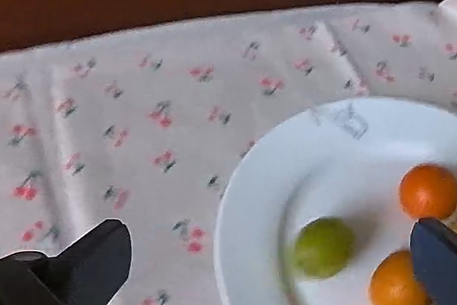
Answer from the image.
**If the right half of the photo were blacked out, could you still see the green fruit located at (322,249)?**
No

**To push the green fruit located at (322,249) off the farther of the photo's left and right edges, which side of it do I poke, right or left?**
Right

